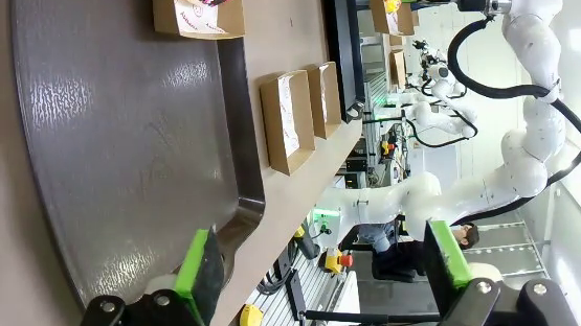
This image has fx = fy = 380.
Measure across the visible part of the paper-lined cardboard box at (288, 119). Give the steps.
Real span ≈ 15.2 cm
Edge pixels: (282, 74), (295, 172)
Span in the image = √((295 − 282)² + (172 − 74)²) = 99 px
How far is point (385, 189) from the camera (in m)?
1.142
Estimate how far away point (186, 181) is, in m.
0.344
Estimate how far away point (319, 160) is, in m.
0.782
